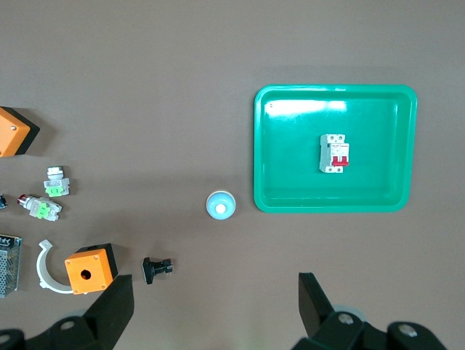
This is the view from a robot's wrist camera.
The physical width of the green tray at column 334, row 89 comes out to 33 cm.
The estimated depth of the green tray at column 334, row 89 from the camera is 56 cm.
